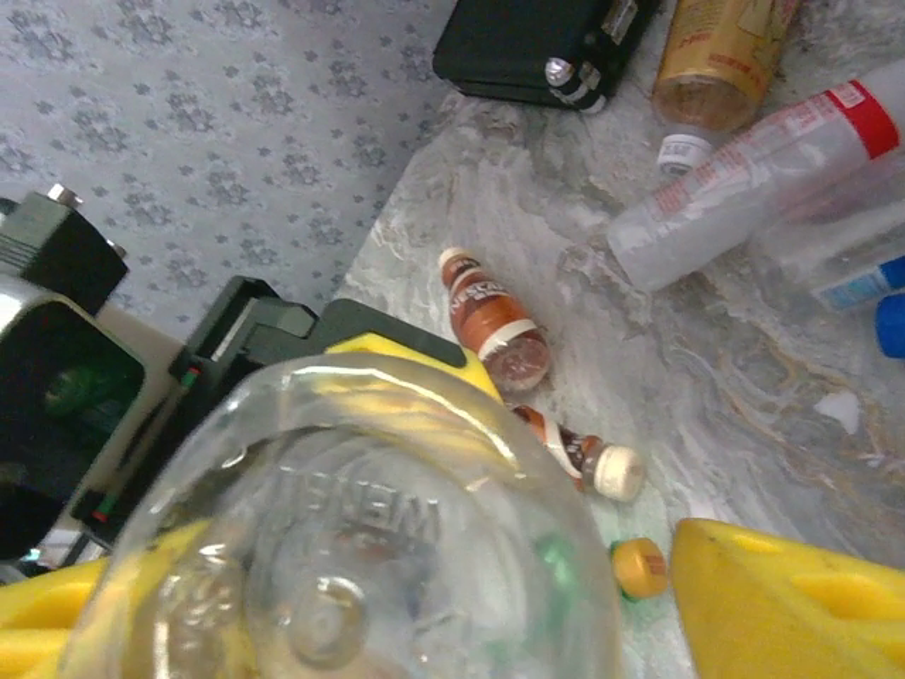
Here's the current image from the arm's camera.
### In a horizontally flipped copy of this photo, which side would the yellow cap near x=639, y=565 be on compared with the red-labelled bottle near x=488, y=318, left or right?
left

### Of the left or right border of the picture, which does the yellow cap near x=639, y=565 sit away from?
left

